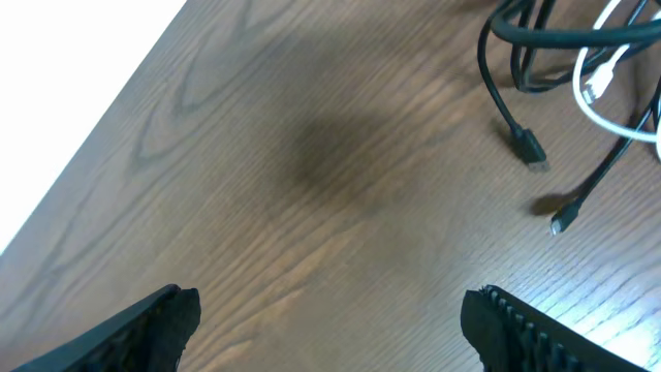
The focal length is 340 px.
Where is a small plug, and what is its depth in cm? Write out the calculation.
Position in the image: (529, 149)
Edge pixels: (519, 135), (543, 170)
Apparent size = sqrt((543 - 519)^2 + (170 - 135)^2) = 42 px
Physical size ≈ 3.1 cm
Depth = focal length * physical size / apparent size = 340 * 3.1 / 42 = 25.1 cm
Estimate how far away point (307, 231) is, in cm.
31.0
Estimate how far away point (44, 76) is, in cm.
36.5
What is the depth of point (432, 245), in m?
0.270
